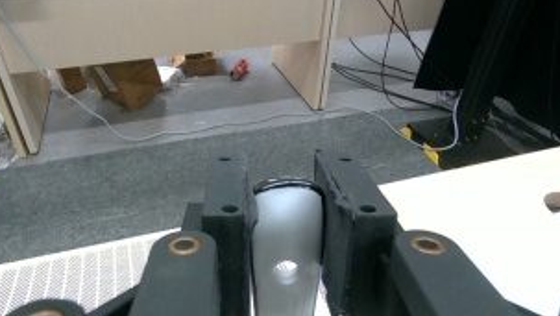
If you measured from the camera, would the white spoon handle at column 285, row 255 or the striped mat at column 56, row 279 be closer? Answer: Should be the white spoon handle.
How far does the pale worktop at column 523, row 237 lie from the point of view of this shot? Answer: Maybe 1.1 ft.
Compute the depth of the spot at pixel column 444, row 150 in camera coordinates. Answer: Somewhere near 5.2 ft.
Quick one: depth of the spot at pixel column 170, row 45? Answer: The camera is 4.7 ft from the spot at pixel column 170, row 45.
Next: the spot at pixel column 235, row 87 or the spot at pixel column 390, row 4, which is closer to the camera? Answer: The spot at pixel column 390, row 4 is closest.
How far does the spot at pixel column 237, row 56 lie from the point of view of this shot? Answer: About 7.5 ft from the camera.
Work out how far the spot at pixel column 307, row 43 is from the camera's viewpoint. Answer: Roughly 5.8 ft from the viewpoint.
Distance between the striped mat at column 56, row 279 and the spot at pixel column 444, row 150 please Answer: Straight line: 5.0 ft.
